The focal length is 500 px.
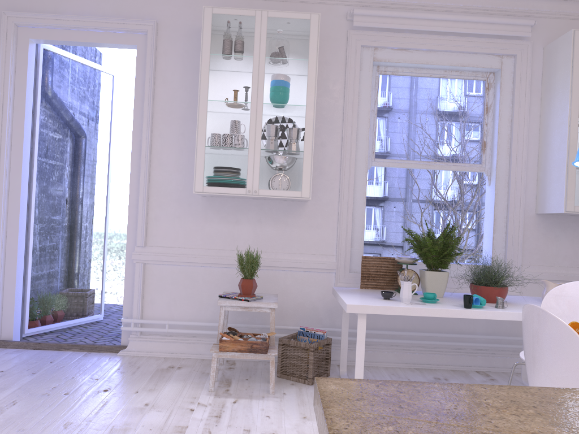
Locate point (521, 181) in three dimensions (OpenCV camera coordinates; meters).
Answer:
(1.82, -0.28, 3.93)

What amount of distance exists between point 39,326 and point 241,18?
9.81 ft

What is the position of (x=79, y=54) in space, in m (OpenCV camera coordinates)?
(-2.20, -1.71, 5.26)

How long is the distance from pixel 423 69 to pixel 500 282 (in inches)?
73.4

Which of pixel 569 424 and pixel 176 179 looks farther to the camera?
pixel 176 179

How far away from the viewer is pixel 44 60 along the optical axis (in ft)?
13.6

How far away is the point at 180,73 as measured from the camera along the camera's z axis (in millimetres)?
3871

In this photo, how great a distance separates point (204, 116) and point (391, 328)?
7.02 feet

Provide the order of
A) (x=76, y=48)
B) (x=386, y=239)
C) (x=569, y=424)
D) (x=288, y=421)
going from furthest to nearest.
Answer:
(x=386, y=239), (x=76, y=48), (x=288, y=421), (x=569, y=424)

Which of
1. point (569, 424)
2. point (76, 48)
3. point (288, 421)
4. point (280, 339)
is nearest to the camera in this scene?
point (569, 424)

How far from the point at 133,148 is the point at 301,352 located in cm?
202

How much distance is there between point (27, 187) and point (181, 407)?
229cm

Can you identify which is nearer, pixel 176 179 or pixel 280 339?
pixel 280 339

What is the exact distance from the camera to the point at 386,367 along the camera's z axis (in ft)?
12.5

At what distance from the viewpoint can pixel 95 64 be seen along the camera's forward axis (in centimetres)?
467

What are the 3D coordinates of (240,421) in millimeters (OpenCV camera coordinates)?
(-263, 1090, 2667)

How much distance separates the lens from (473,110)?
13.4ft

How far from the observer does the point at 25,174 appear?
3939mm

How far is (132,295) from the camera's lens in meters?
3.90

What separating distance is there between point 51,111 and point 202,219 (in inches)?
65.1

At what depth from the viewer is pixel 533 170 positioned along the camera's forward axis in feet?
12.9

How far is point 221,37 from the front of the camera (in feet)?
11.4

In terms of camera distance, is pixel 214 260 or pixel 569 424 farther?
pixel 214 260
